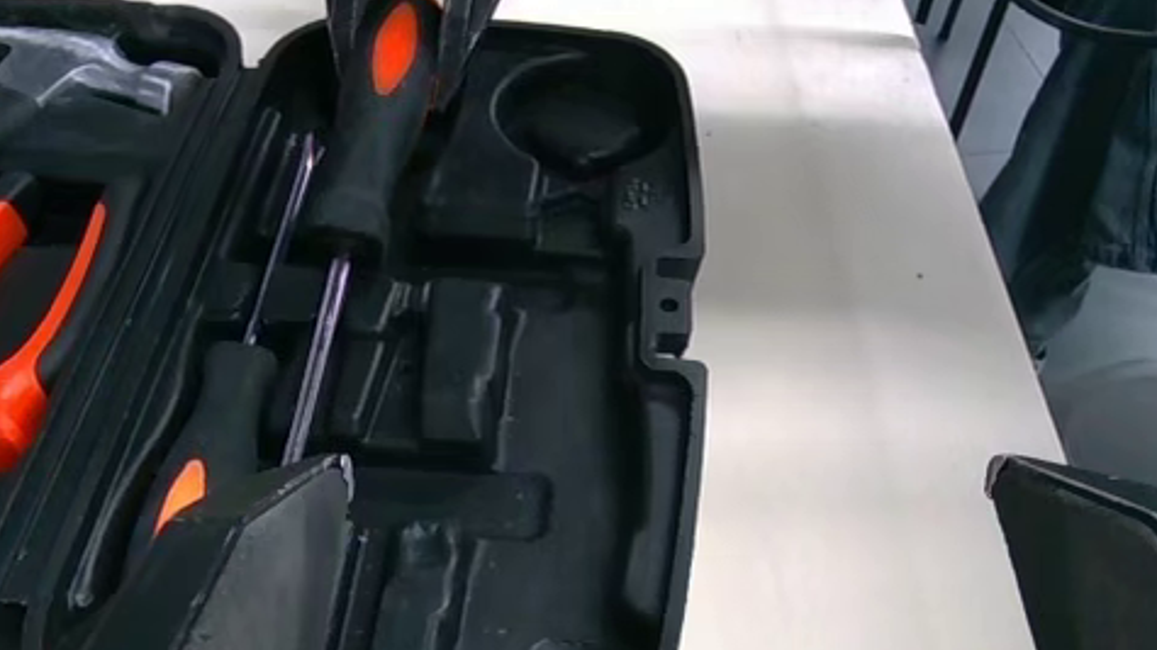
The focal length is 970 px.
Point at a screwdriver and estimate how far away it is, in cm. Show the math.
Position in the image: (393, 62)
Opposite edges: (308, 212), (387, 235)
Span in pixels = √((387 - 308)² + (235 - 212)²) = 82 px
Real span ≈ 2.3 cm
Depth = focal length × real span / span in pixels = 970 × 2.3 / 82 = 27.2 cm
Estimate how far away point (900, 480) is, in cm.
25.3
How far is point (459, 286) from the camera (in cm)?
25.7
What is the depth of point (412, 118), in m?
0.282
